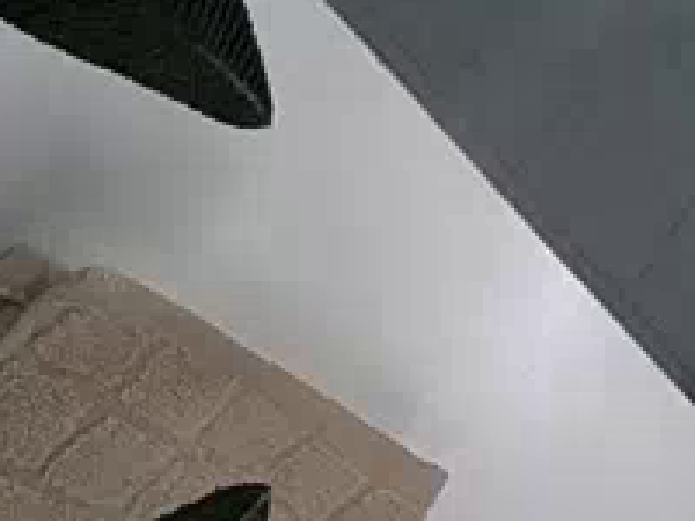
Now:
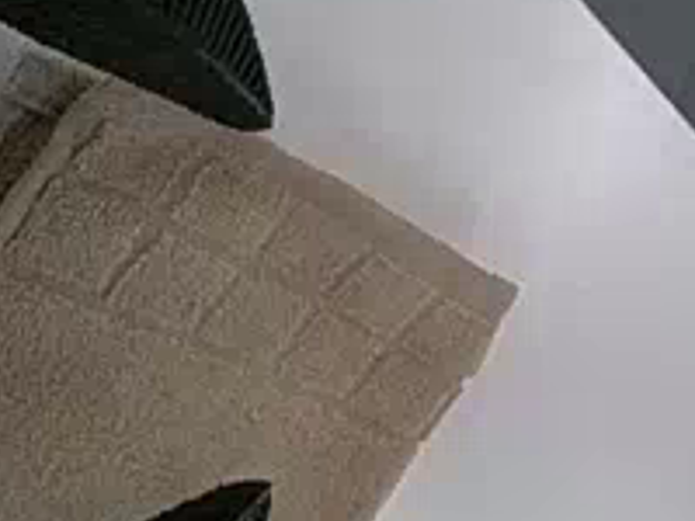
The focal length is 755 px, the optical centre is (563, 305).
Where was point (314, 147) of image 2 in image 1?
[262, 338]
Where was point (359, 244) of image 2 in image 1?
[297, 430]
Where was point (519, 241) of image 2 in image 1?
[456, 432]
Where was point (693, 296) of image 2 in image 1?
[626, 489]
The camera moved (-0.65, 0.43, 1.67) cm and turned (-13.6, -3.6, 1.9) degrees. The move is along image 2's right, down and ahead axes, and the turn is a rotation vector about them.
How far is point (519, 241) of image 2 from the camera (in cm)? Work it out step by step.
Same point in image 1: (456, 432)
Lens distortion: small
Corrected for the turn = (456, 432) rotated by (13.6, 3.6, -1.9) degrees = (506, 254)
Parallax in x = 506 - 519 = -13 px
Pixels from centre = 506 - 563 = -57 px
Depth = (focal length * move right - pixels from centre * move ahead) / parallax = (755 * (-0.65) - (-57) * 1.67) / (-13) = (-490.75 - (-95.19)) / (-13) = -395.56 / (-13) = 30.4 cm
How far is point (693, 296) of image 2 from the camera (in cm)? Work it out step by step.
Same point in image 1: (626, 489)
Lens distortion: small
Corrected for the turn = (626, 489) rotated by (13.6, 3.6, -1.9) degrees = (675, 304)
Parallax in x = 675 - 693 = -18 px
Pixels from centre = 675 - 563 = 112 px
Depth = (focal length * move right - pixels from centre * move ahead) / parallax = (755 * (-0.65) - 112 * 1.67) / (-18) = (-490.75 - 187.04) / (-18) = -677.79 / (-18) = 37.7 cm
